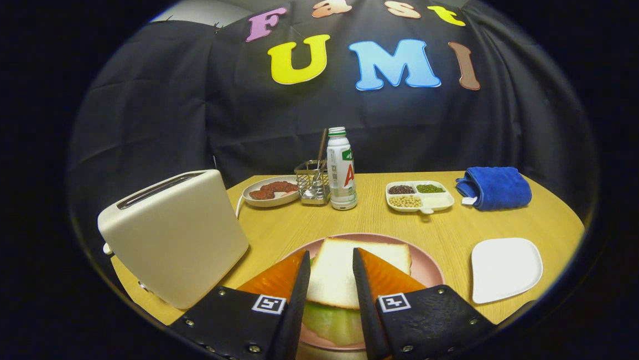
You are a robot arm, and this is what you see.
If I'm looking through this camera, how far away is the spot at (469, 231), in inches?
I'd estimate 9.0 in.
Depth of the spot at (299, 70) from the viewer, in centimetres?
I'd estimate 68.1 cm.
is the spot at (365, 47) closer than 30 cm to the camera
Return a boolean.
False
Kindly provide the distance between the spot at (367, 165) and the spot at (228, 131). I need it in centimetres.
Just about 75.1 cm.
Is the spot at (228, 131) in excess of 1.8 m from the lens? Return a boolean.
False
